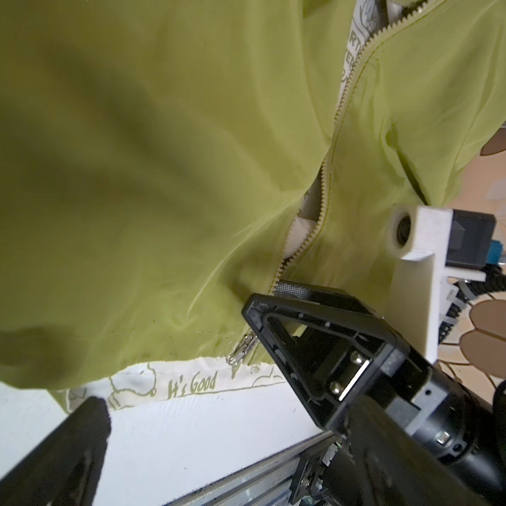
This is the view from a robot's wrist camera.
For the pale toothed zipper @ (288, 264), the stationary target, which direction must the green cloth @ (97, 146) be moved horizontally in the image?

Right.

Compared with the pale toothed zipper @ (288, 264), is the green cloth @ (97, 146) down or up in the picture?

Up.

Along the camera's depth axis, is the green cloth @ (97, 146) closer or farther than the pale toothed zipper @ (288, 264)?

Closer.

